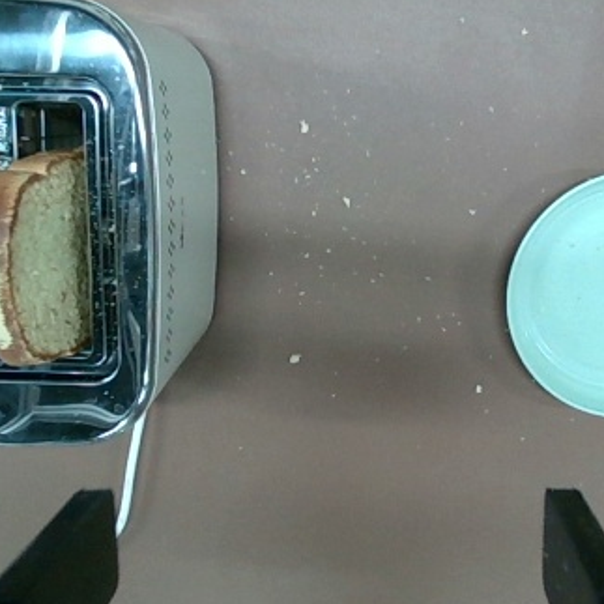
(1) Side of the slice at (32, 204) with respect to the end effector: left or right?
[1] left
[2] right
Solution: 1
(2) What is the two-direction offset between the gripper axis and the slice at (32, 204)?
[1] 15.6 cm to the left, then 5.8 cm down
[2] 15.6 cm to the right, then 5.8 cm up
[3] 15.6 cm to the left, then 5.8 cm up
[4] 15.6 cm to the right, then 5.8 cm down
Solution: 3
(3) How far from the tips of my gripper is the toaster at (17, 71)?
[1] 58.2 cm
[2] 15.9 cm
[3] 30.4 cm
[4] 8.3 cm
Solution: 3
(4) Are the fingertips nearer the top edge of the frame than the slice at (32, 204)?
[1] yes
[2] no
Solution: 2
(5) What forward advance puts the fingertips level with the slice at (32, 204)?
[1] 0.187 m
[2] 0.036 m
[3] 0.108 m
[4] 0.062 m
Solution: 1
